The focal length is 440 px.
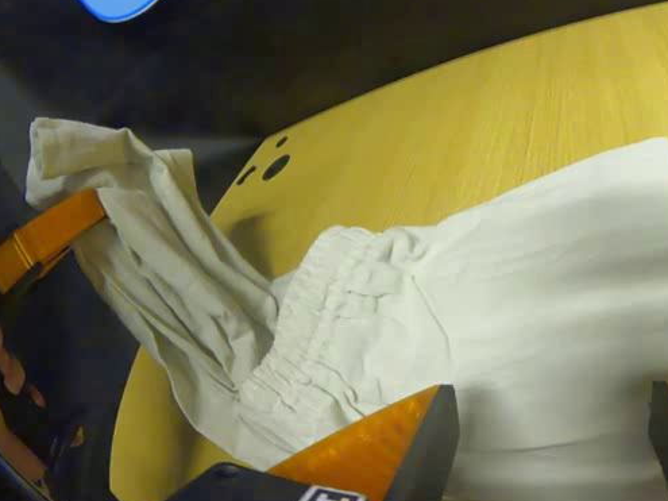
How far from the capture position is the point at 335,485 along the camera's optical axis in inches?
3.85

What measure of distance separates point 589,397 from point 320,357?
170mm

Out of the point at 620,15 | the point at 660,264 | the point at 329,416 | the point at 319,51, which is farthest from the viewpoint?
the point at 319,51

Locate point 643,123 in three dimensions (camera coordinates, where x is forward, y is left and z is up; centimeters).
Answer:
(23.8, -21.6, 10.6)

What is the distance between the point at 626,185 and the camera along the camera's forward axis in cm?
18.5

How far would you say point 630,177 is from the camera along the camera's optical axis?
7.27 inches

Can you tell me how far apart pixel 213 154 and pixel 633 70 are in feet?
2.356

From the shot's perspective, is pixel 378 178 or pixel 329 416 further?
pixel 378 178

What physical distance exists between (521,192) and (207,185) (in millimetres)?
694

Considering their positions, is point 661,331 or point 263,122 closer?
point 661,331

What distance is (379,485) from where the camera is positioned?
9.6 centimetres

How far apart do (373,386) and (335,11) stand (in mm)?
488

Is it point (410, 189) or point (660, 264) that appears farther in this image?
point (410, 189)

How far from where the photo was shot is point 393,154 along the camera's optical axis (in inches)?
17.63

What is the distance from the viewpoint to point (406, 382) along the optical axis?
22.8 cm

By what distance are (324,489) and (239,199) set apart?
0.652 metres

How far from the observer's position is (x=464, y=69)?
0.485 m

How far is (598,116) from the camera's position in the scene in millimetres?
276

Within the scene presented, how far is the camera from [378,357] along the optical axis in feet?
0.830

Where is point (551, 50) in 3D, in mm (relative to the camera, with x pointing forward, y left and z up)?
(389, -223, 257)

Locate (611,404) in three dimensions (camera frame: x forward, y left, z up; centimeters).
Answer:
(14.2, -10.6, -7.8)

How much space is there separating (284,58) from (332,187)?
25.1 centimetres

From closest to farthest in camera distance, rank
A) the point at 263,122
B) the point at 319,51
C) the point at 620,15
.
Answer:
the point at 620,15, the point at 319,51, the point at 263,122
